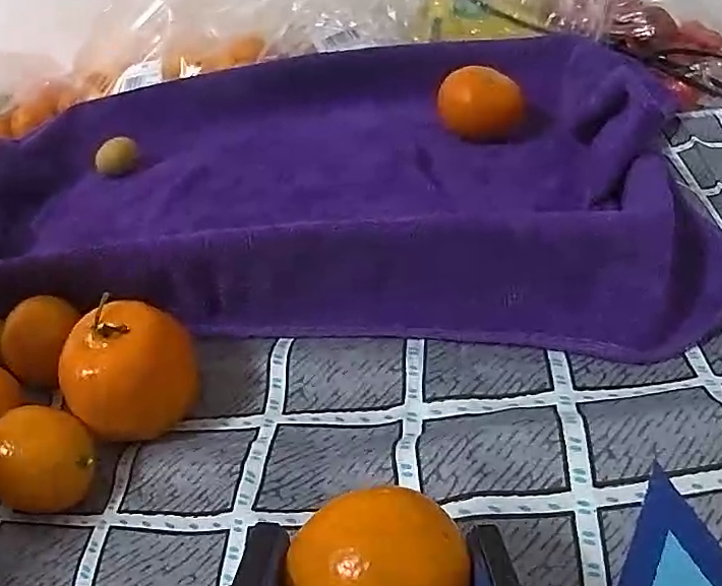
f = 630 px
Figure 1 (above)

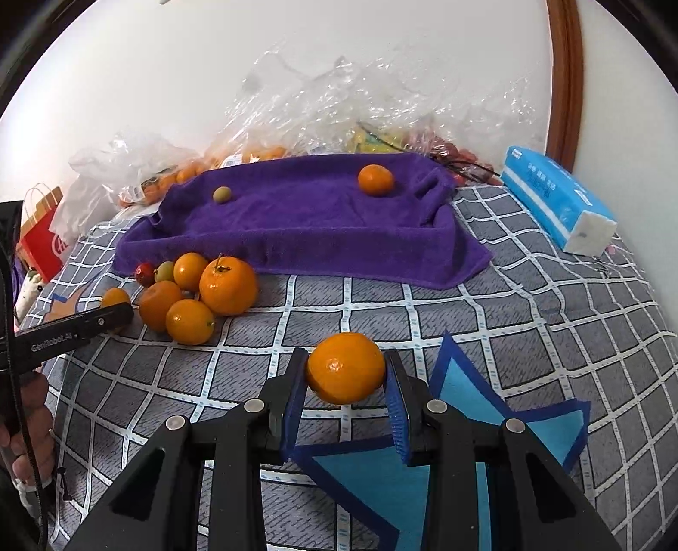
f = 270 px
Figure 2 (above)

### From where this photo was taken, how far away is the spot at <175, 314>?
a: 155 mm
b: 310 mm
a

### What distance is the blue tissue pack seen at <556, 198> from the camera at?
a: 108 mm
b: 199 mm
b

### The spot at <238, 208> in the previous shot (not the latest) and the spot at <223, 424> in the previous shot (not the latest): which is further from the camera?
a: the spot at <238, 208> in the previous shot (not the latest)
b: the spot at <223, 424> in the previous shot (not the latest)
a

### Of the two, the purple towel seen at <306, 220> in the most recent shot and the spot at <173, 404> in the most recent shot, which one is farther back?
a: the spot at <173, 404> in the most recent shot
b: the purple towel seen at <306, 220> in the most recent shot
b

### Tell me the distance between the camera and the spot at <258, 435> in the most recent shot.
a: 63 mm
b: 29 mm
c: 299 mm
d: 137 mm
a

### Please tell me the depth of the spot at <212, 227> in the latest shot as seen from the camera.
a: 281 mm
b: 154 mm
a

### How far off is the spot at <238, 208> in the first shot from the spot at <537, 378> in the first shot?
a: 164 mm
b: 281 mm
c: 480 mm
a

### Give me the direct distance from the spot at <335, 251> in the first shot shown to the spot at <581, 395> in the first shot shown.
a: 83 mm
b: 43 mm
a

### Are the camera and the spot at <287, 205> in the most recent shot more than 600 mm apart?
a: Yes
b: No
b

